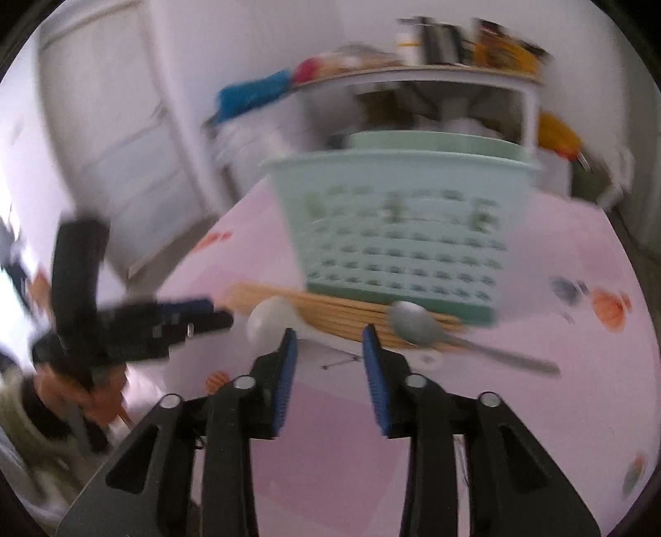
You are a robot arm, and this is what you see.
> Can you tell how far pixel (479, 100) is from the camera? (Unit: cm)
116.9cm
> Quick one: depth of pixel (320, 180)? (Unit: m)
0.170m
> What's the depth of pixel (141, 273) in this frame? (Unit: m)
1.379m
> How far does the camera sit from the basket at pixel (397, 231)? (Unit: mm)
173mm
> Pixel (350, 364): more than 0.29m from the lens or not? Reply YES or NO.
NO
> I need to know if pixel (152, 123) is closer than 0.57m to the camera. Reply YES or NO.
NO
